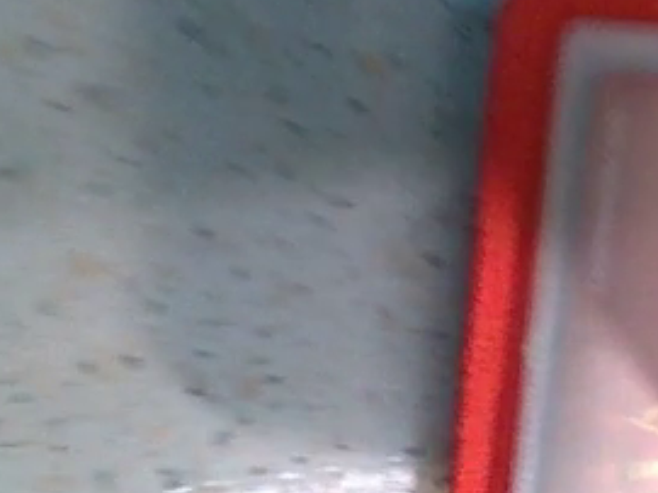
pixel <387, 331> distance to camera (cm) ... 15
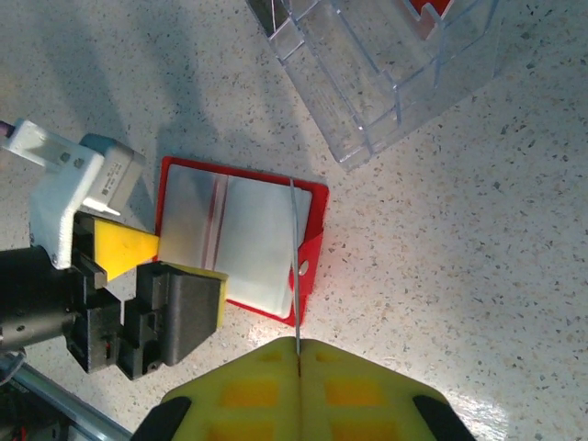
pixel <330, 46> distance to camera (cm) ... 25
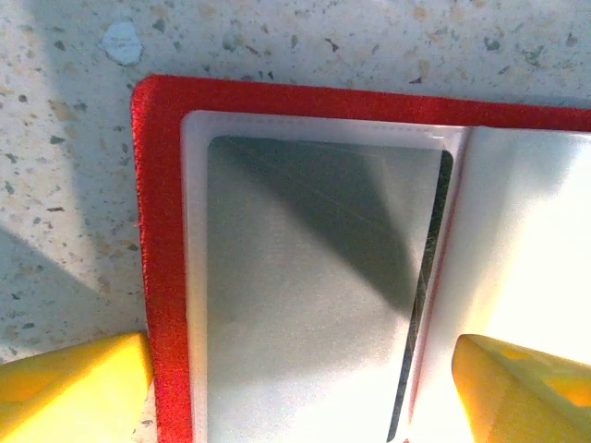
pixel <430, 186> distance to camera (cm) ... 8
